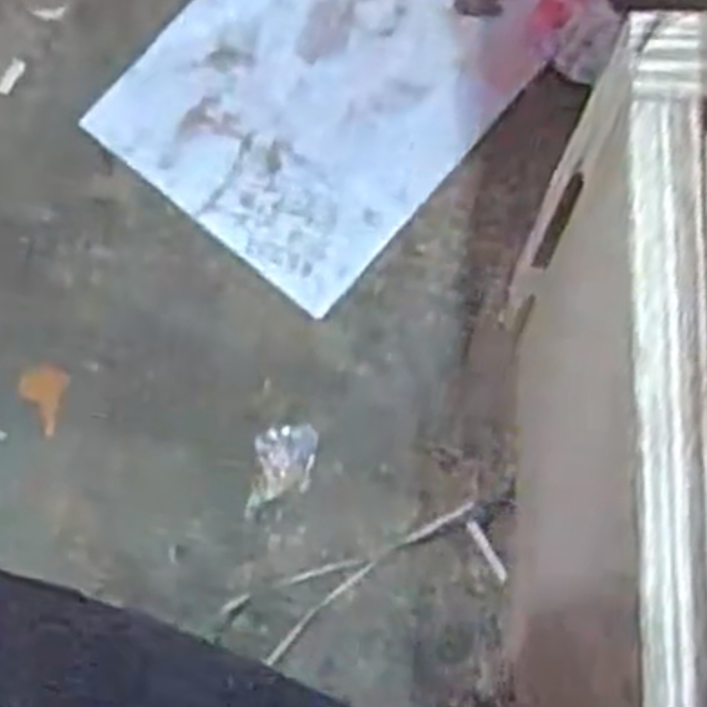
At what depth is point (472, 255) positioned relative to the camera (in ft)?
2.420

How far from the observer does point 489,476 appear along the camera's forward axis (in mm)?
700

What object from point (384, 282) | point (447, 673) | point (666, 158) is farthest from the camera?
point (384, 282)

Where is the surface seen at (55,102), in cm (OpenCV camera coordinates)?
(-19.7, -16.5, 76.5)

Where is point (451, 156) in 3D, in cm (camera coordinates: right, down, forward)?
(6.1, -12.4, 75.3)

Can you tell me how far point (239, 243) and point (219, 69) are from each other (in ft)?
0.396

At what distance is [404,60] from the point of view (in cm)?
77.6

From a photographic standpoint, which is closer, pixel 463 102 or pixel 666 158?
pixel 666 158

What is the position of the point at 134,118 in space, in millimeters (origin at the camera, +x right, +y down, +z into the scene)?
(-143, -153, 761)

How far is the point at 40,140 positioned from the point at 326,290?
0.214 metres

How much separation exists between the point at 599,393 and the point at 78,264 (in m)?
0.333

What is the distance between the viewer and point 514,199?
74.0 cm

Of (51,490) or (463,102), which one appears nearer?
(51,490)

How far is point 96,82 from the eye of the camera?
770 mm

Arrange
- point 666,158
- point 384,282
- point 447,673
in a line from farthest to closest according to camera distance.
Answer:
point 384,282, point 447,673, point 666,158

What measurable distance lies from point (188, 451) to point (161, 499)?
3.5cm

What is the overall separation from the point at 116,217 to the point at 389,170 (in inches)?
6.98

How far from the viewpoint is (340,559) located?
0.685 metres

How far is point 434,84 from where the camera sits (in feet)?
2.526

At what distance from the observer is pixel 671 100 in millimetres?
450

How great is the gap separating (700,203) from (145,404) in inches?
15.12

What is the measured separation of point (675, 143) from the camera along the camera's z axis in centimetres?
44.6

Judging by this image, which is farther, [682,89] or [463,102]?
[463,102]
